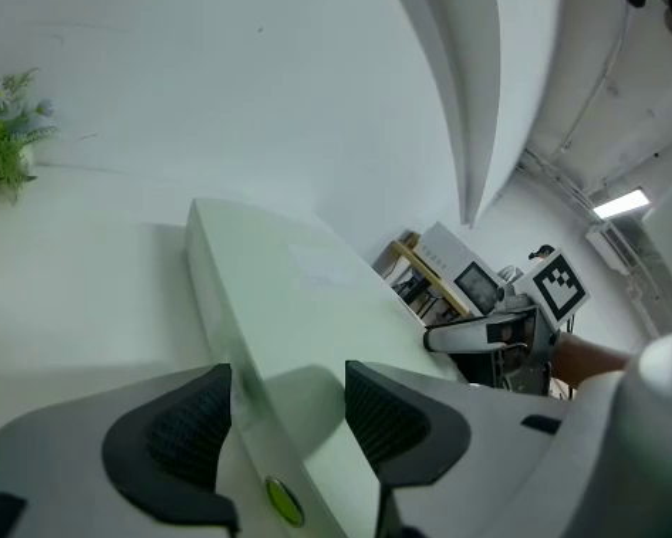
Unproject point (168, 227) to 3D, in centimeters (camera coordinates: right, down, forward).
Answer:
(-19.7, -4.8, 20.1)

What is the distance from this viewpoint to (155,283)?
0.483 feet

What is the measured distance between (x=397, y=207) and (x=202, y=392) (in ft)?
3.604

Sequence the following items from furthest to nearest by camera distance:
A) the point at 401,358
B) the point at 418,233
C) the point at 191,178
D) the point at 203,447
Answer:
the point at 418,233, the point at 191,178, the point at 401,358, the point at 203,447

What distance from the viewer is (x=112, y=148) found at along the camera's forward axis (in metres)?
0.169

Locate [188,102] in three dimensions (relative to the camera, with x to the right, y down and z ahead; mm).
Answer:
(-203, -245, 210)

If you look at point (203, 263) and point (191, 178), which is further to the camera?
point (191, 178)

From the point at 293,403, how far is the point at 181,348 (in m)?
0.096

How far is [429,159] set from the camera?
92.4 cm

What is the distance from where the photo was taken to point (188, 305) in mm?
157

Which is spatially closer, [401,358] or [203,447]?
[203,447]

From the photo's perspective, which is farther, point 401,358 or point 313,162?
point 313,162

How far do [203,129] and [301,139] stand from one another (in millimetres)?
211

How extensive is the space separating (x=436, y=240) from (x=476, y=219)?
108.59 inches

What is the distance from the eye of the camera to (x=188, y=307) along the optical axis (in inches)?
6.13

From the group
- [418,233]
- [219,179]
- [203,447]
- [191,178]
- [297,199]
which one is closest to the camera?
[203,447]

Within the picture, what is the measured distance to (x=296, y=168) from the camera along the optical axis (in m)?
0.455

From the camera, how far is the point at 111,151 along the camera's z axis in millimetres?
170

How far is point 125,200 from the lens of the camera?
0.582ft

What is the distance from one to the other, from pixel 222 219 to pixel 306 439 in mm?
168

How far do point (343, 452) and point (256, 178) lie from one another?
449 millimetres

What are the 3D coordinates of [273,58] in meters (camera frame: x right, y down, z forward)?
(-0.082, -0.342, 0.246)

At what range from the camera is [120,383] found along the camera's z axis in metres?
0.080
